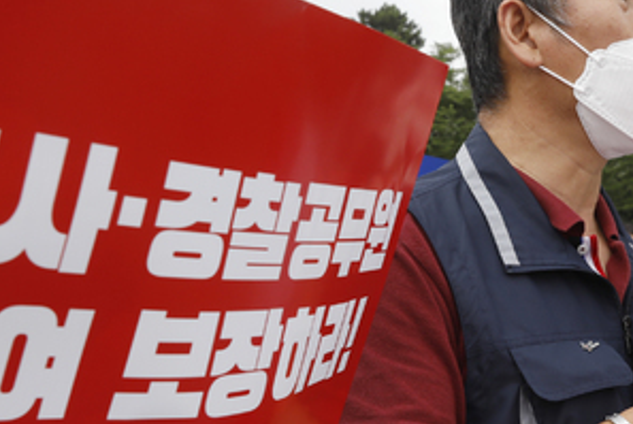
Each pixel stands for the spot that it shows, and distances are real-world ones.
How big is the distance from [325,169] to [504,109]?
1031 millimetres

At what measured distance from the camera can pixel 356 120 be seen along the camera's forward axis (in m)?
0.83

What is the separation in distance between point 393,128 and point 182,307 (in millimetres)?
272

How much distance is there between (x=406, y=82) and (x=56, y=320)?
382 mm

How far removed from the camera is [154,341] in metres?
0.72

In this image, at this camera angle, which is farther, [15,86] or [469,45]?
[469,45]

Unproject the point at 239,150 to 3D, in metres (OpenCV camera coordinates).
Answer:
(-0.05, -0.05, 0.73)

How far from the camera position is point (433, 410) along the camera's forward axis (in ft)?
4.27

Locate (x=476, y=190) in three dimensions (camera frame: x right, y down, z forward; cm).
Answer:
(26, -4, 156)

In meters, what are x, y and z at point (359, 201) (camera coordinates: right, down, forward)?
(0.04, -0.01, 0.87)

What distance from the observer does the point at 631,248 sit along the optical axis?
186 centimetres

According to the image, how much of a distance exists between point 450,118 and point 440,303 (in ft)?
101

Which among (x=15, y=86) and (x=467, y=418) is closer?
(x=15, y=86)

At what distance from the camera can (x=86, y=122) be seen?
65 cm

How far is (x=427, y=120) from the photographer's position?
95 centimetres

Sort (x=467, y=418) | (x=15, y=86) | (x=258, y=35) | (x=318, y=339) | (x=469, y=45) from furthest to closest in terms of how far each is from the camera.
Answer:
(x=469, y=45), (x=467, y=418), (x=318, y=339), (x=258, y=35), (x=15, y=86)

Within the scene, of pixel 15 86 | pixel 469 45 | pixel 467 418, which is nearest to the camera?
pixel 15 86

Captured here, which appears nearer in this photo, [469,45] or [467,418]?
[467,418]

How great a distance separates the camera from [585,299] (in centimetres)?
153

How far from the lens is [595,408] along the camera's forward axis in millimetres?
1427

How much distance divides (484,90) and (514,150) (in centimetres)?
15

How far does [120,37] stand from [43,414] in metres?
0.25

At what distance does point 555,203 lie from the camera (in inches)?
62.2
